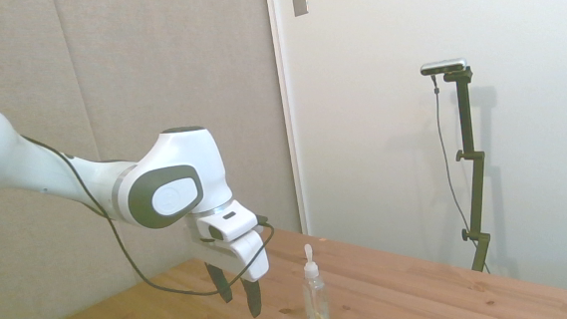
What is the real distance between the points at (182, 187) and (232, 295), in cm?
29.9
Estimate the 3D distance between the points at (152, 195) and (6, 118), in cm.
18.0
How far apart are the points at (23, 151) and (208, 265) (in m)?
0.364
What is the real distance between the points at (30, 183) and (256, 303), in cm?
38.9
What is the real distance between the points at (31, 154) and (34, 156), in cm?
0.7
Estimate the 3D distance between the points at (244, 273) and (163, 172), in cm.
20.8
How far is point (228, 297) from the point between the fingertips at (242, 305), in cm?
4.1
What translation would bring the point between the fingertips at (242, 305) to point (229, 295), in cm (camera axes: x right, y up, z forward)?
-3.0, 1.1, 2.6
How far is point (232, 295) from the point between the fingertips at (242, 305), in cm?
4.1
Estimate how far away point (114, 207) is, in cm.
56.2
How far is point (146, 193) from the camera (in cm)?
53.0
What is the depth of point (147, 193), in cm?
53.0
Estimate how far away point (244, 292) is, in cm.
68.3
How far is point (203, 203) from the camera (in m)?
0.620
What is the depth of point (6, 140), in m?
0.413
